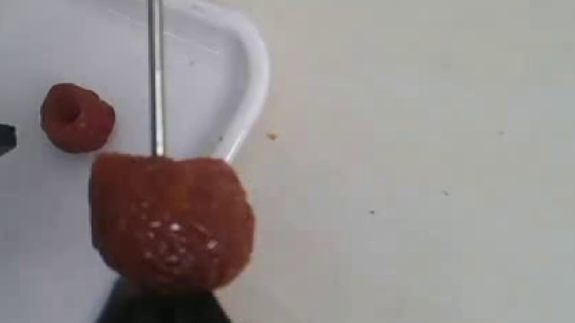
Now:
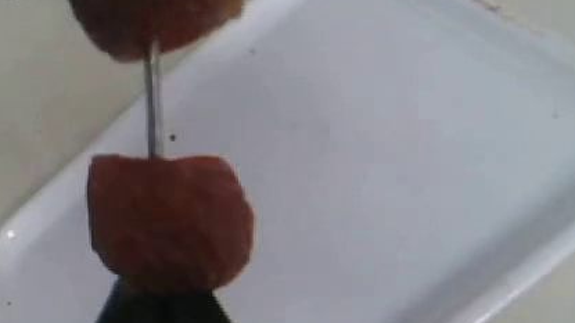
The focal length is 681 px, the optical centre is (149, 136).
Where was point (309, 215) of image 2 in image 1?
[24, 222]
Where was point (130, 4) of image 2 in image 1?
moved
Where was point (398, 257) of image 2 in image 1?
hidden
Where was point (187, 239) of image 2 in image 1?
moved
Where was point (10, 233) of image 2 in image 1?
out of view
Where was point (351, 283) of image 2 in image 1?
[69, 274]
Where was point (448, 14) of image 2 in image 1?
out of view
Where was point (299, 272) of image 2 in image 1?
[26, 280]
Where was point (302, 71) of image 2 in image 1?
out of view
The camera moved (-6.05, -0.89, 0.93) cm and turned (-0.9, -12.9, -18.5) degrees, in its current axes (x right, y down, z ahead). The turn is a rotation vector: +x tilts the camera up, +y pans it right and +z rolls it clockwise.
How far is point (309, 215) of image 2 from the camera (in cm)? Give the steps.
Same point in image 1: (24, 222)
Lens distortion: small
Corrected for the turn = (24, 222) rotated by (0.9, 12.9, 18.5) degrees = (158, 191)
Shift in x = 158 − 309 = -151 px
Pixels from centre = 158 − 149 = 9 px
Depth = (focal length × move right − pixels from centre × move ahead) ÷ shift = (681 × (-6.05) − 9 × 0.93) ÷ (-151) = (-4120.05 − 8.37) ÷ (-151) = -4128.42 ÷ (-151) = 27.3 cm
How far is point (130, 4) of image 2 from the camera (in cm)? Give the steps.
Same point in image 1: it moved, so can't triangulate
Estimated depth ≈ 10.9 cm
